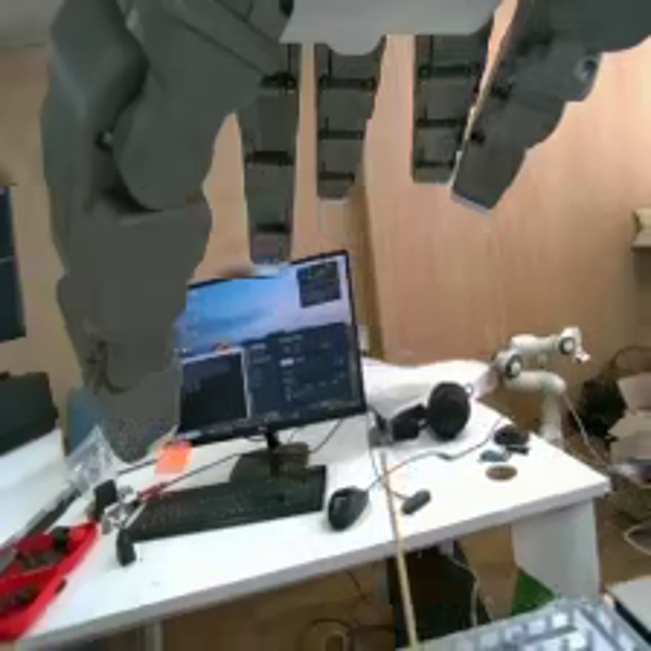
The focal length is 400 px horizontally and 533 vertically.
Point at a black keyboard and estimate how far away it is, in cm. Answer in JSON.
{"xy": [300, 492], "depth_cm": 85.1}
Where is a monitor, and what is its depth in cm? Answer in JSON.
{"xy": [277, 350], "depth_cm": 102.4}
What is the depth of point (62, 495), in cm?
118.3
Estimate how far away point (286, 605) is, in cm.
174.7
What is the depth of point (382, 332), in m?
2.532
